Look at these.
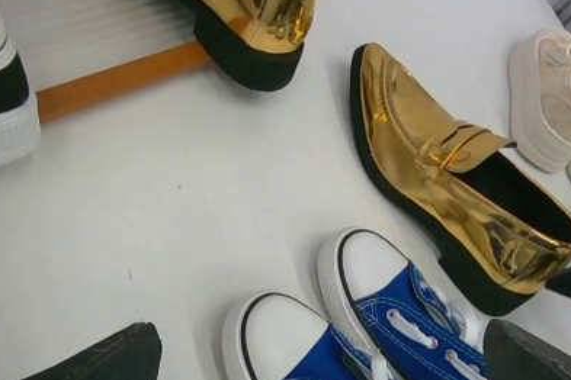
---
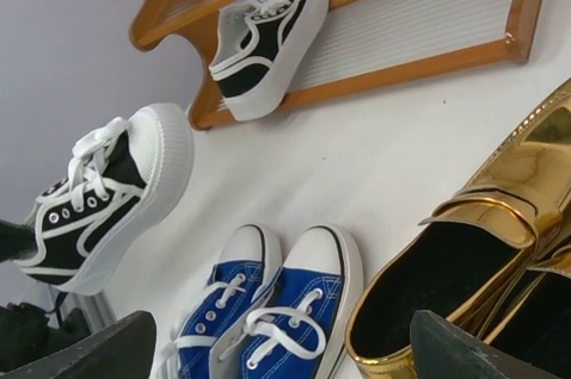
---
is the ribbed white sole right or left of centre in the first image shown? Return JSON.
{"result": "right"}
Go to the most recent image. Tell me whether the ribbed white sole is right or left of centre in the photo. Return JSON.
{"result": "left"}
